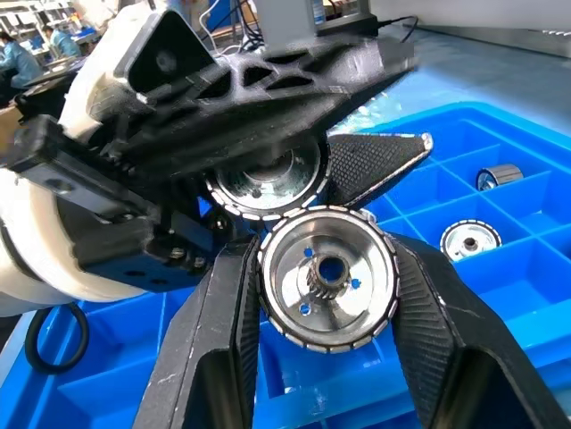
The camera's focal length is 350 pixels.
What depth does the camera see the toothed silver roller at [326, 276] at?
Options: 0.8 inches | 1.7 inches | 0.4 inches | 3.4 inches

3.4 inches

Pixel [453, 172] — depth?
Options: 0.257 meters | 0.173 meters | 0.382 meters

0.257 meters

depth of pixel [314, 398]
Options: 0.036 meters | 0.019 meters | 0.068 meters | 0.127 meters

0.127 meters

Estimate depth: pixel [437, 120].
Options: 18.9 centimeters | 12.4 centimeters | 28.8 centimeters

28.8 centimeters

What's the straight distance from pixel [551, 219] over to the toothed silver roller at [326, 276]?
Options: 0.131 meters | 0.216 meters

0.216 meters

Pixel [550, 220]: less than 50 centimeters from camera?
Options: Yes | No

Yes

